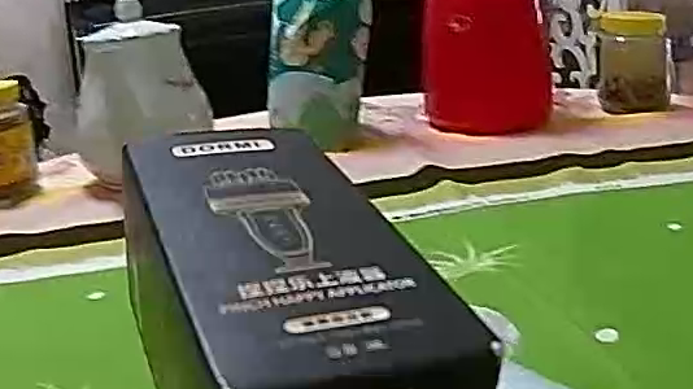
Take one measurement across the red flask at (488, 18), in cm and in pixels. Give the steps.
True size: about 12.2 cm
Opposite edges: (423, 25), (541, 14)
Size in pixels = sqrt((541 - 423)^2 + (25 - 14)^2) = 119 px
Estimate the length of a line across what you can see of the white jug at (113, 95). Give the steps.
True size: about 11.0 cm
Opposite edges: (77, 120), (182, 51)
Size in pixels = sqrt((182 - 77)^2 + (120 - 51)^2) = 126 px
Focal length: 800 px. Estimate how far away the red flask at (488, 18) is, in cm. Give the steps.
Depth = focal length * true size / size in pixels = 800 * 12.2 / 119 = 82.0 cm
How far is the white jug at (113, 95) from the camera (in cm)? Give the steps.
Depth = focal length * true size / size in pixels = 800 * 11.0 / 126 = 69.8 cm
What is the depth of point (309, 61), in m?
0.756
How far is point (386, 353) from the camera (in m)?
0.099
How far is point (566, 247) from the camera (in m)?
0.510
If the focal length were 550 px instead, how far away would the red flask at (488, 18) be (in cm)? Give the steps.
Depth = focal length * true size / size in pixels = 550 * 12.2 / 119 = 56.4 cm
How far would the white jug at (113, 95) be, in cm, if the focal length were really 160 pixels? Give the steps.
Depth = focal length * true size / size in pixels = 160 * 11.0 / 126 = 14.0 cm
